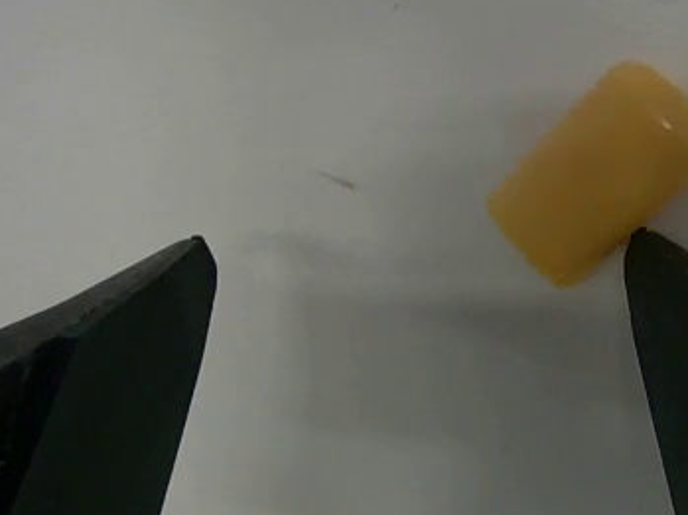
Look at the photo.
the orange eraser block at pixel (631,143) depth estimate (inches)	6
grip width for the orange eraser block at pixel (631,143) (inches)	1
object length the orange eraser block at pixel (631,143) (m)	0.04
